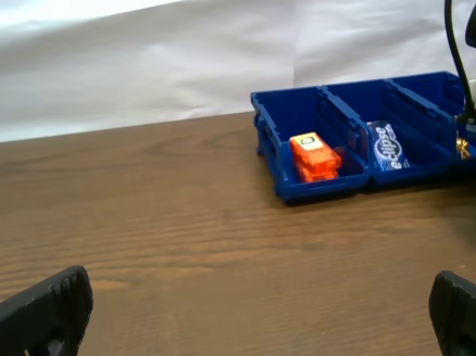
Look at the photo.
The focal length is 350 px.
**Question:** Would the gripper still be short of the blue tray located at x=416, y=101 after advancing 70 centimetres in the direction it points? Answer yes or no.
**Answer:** no

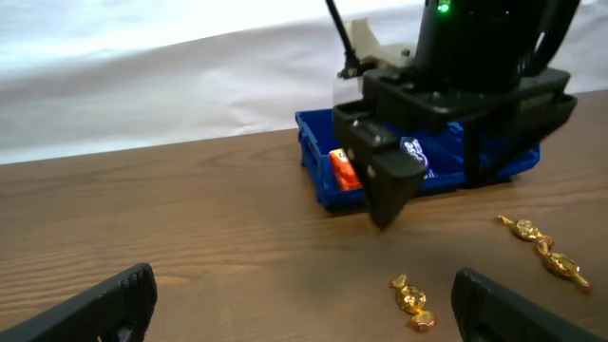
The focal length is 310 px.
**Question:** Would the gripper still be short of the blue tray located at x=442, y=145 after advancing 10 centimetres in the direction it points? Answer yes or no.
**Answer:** yes

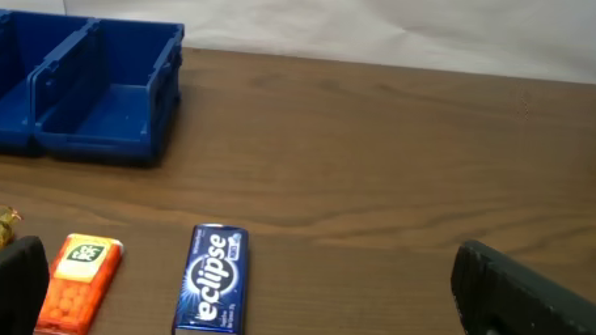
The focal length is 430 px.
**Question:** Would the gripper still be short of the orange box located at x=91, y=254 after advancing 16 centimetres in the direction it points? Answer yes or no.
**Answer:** no

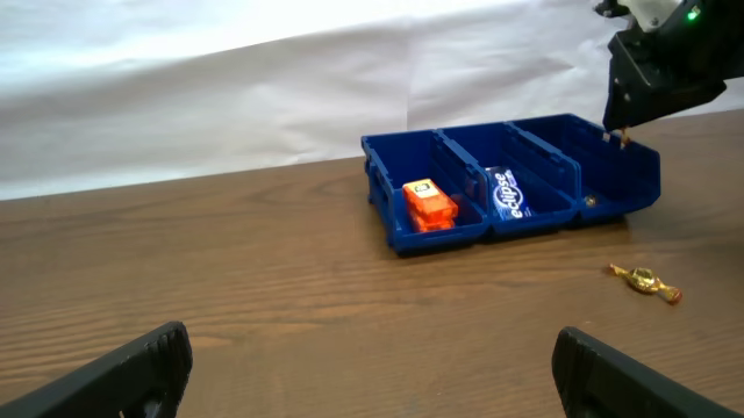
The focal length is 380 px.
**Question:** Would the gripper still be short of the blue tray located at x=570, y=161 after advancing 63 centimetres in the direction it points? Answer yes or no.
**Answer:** no

